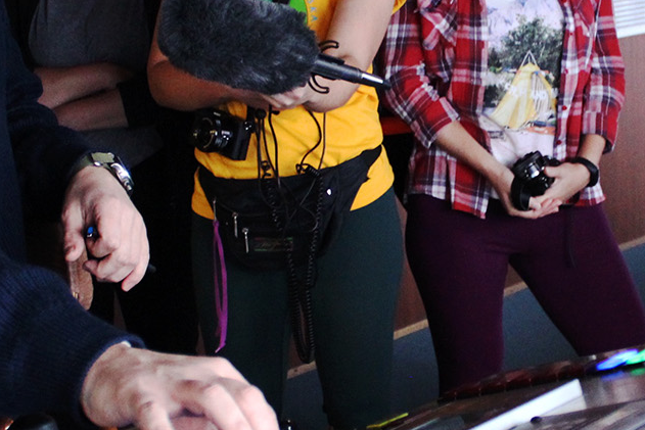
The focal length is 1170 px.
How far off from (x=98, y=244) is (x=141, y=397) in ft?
2.01

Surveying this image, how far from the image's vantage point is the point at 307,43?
1909 millimetres

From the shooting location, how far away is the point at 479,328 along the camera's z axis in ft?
8.01

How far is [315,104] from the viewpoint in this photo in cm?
215

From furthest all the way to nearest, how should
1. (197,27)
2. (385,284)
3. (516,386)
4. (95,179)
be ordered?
(385,284) → (197,27) → (95,179) → (516,386)

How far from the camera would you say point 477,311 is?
8.02ft

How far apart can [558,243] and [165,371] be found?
1748 millimetres

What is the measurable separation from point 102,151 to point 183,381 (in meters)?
0.82

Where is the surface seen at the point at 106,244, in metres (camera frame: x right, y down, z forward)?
(-0.25, 0.03, 1.38)

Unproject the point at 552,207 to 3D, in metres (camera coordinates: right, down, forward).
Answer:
(0.48, -0.02, 2.43)

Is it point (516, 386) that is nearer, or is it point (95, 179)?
point (516, 386)

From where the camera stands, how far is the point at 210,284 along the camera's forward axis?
230cm

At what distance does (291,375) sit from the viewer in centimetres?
393

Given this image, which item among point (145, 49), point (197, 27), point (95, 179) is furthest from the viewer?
point (145, 49)

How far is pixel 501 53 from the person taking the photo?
2465 millimetres

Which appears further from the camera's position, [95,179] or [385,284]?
[385,284]

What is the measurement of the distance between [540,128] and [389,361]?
23.7 inches

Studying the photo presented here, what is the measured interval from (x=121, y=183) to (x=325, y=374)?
2.99ft

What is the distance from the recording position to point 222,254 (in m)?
2.27

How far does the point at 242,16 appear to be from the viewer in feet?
6.15

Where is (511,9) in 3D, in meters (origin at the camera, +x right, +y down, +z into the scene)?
(0.40, -0.44, 2.47)

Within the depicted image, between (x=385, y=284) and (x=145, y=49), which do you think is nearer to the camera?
(x=385, y=284)

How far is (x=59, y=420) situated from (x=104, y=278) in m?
0.23
